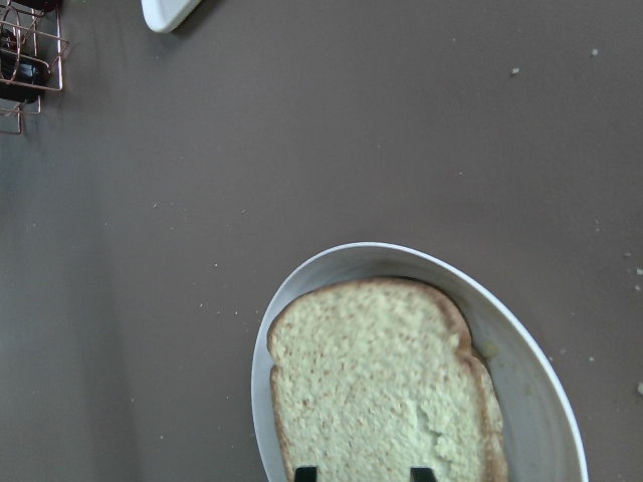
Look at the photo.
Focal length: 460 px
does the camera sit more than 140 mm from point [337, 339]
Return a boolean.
true
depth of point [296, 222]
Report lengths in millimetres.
314 mm
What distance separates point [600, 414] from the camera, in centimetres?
19.6 cm
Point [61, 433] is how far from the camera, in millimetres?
621 mm
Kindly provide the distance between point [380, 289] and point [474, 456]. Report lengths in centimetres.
8.8 cm
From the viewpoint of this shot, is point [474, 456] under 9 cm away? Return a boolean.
false
